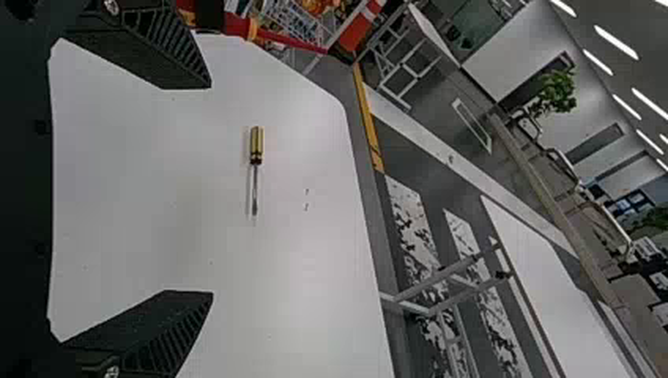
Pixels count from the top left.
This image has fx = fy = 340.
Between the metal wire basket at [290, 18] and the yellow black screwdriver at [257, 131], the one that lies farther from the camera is the metal wire basket.
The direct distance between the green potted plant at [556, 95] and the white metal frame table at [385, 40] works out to 454.0 centimetres.
